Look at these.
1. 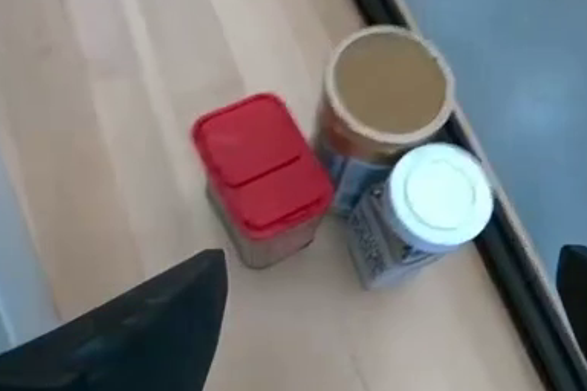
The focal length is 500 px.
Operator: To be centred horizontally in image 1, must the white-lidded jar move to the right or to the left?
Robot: Left.
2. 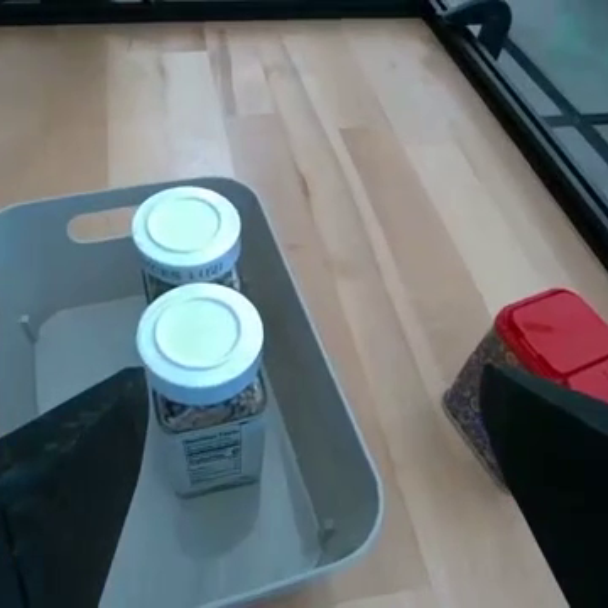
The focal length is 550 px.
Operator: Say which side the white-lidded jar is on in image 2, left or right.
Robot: Left.
